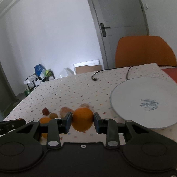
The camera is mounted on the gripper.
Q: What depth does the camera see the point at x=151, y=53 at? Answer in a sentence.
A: It's about 0.58 m away.
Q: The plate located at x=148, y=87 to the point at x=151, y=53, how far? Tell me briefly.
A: Best guess: 0.47 m.
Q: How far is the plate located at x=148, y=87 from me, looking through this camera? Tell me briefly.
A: 0.27 m from the camera.
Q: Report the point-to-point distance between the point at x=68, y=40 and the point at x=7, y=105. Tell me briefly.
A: approx 2.15 m
